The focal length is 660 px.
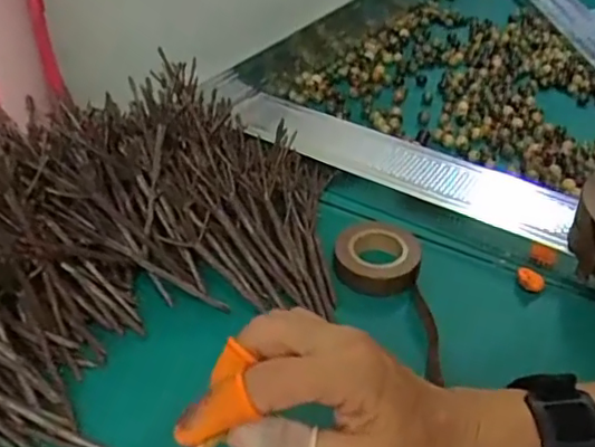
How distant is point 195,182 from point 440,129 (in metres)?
0.270

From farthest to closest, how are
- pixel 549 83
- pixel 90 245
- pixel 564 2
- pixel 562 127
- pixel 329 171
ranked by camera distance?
pixel 564 2, pixel 549 83, pixel 562 127, pixel 329 171, pixel 90 245

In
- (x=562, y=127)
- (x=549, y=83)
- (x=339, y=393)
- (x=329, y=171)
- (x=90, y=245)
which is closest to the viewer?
(x=339, y=393)

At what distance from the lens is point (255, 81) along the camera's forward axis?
67.3 cm

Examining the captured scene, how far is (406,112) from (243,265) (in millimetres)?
283

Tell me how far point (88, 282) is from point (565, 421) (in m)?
0.295

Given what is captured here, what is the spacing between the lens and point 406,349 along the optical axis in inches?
17.38

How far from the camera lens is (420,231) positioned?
0.533 meters

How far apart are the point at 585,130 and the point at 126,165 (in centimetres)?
44.8

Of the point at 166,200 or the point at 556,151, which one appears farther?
the point at 556,151

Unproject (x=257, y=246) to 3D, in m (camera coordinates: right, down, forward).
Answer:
(-0.028, 0.016, 0.478)

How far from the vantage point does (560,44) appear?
799 millimetres

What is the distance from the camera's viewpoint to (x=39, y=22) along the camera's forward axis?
0.501 metres

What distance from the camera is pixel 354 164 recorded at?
1.812ft

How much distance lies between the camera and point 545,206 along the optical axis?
0.506 metres

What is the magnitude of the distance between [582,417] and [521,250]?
7.59 inches

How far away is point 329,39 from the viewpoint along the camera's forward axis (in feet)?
2.528

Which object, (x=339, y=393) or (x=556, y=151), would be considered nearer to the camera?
(x=339, y=393)

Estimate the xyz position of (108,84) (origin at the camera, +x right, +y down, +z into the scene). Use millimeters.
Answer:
(-254, -189, 919)

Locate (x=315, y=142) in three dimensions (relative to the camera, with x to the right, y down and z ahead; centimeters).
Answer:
(1.6, -7.1, 58.2)

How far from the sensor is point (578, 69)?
2.446ft

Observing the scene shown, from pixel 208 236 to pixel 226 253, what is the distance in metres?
0.017

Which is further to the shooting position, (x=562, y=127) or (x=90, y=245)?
(x=562, y=127)
